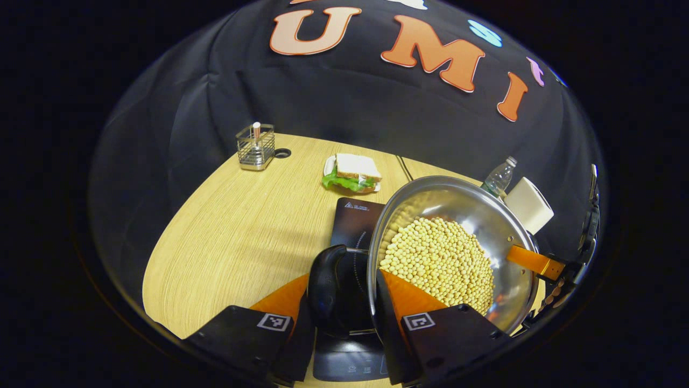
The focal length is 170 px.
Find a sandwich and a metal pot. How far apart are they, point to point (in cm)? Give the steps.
Sandwich: at (350, 171), depth ≈ 38.2 cm
Metal pot: at (443, 197), depth ≈ 19.9 cm
Offset across the image ≈ 13.3 cm
Depth offset = 38.2 - 19.9 = 18.3 cm
Straight-line distance = √(offset across the image² + depth offset²) = √(13.3² + 18.3²) = 22.6 cm
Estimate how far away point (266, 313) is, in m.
0.061
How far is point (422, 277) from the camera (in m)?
0.152
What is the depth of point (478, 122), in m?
0.467
